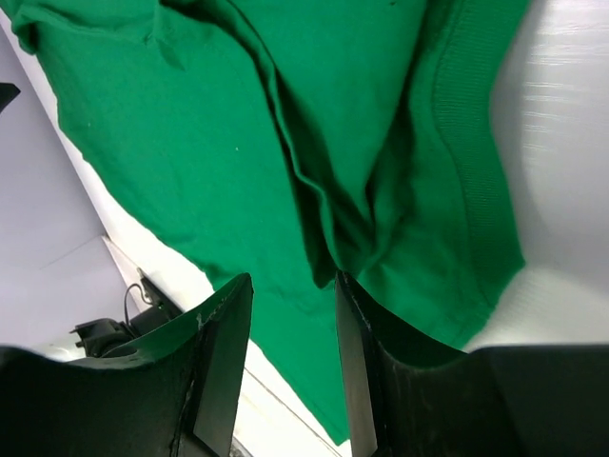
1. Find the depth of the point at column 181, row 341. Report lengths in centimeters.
I'd say 8.2 centimeters.
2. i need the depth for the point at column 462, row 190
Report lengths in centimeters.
It's roughly 13.3 centimeters from the lens.
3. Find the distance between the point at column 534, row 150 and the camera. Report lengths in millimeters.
I'd say 114 millimeters.
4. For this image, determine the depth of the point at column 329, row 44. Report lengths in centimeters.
Approximately 14.3 centimeters.
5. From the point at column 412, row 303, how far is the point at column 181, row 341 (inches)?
They're about 4.9 inches apart.
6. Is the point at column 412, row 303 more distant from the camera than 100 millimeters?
yep
